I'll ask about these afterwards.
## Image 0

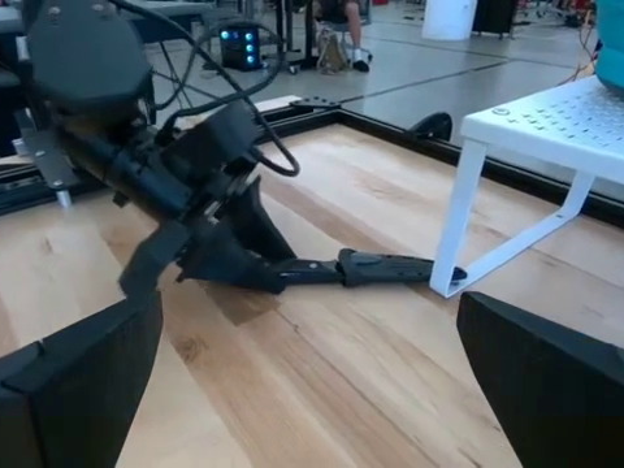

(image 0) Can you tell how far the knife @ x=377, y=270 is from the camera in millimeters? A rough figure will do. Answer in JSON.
{"result_mm": 336}

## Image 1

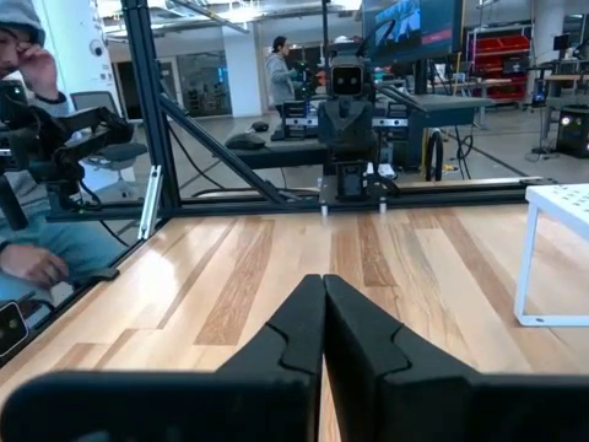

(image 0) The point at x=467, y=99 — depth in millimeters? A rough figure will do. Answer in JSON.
{"result_mm": 3585}

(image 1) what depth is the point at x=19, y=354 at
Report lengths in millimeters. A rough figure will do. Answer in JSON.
{"result_mm": 400}

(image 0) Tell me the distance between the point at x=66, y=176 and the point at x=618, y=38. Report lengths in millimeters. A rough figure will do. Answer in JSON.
{"result_mm": 483}

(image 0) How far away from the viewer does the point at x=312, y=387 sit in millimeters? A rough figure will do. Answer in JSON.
{"result_mm": 256}

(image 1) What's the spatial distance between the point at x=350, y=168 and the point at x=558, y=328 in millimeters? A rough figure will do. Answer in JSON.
{"result_mm": 427}

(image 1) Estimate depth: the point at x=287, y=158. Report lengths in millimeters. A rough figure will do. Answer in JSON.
{"result_mm": 1116}

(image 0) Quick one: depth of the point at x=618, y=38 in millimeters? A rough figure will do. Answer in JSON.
{"result_mm": 270}

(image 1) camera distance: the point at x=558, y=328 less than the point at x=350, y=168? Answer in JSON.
{"result": true}

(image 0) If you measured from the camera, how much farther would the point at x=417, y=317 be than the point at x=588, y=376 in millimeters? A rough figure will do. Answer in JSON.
{"result_mm": 238}

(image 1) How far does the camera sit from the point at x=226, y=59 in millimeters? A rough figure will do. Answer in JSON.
{"result_mm": 4172}

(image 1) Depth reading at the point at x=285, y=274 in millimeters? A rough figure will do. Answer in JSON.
{"result_mm": 530}

